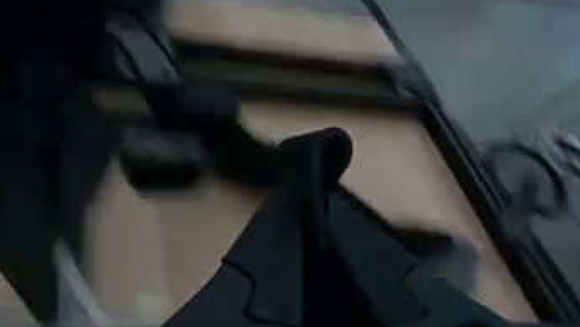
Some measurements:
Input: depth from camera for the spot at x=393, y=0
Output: 260.5cm
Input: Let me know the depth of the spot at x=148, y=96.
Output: 24.1cm
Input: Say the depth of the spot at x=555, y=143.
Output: 212.2cm
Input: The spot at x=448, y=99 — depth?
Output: 212.4cm
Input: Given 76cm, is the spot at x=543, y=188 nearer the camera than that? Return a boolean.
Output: false
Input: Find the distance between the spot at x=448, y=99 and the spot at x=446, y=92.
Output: 3.9cm
